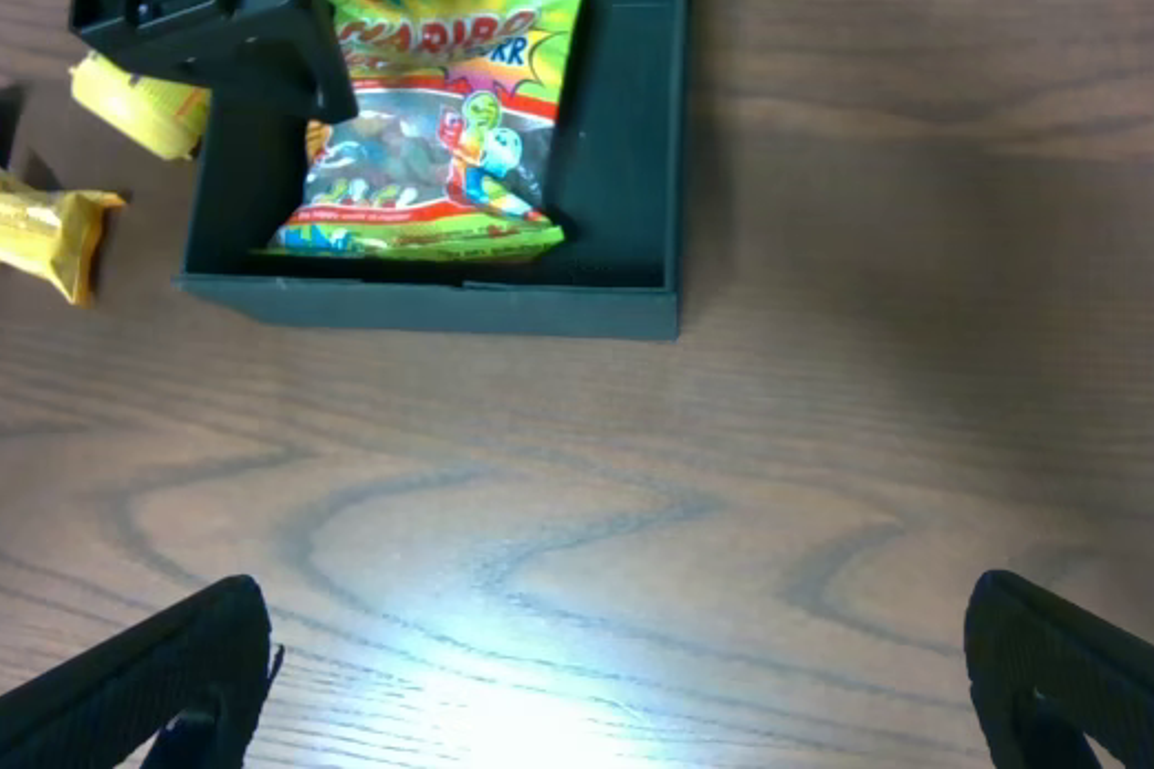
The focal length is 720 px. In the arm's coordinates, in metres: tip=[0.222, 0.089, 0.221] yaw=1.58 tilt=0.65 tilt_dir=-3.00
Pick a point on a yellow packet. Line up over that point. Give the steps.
Yellow packet: at (29, 228)
Spot straight below the gripper: (656, 555)
Error right in the image ≈ -0.304 m
Error up in the image ≈ 0.151 m
Image right, in the arm's axes = (cos(yaw), sin(yaw)) = (cos(1.58), sin(1.58)) = (-0.009, 1.000)
Image up, in the arm's axes = (-sin(yaw), cos(yaw)) = (-1.000, -0.009)
Move = error right × image right + error up × image up = -0.304 × (-0.009, 1.000) + 0.151 × (-1.000, -0.009) = (-0.148, -0.305) m
Goal = tip + move = (0.222, 0.089) + (-0.148, -0.305) = (0.074, -0.216) m
Length of the move = √((-0.148)² + (-0.305)²) = 0.339 m
Lined up to begin with (within 0.02 m)? 0.339 ≥ 0.02, so no
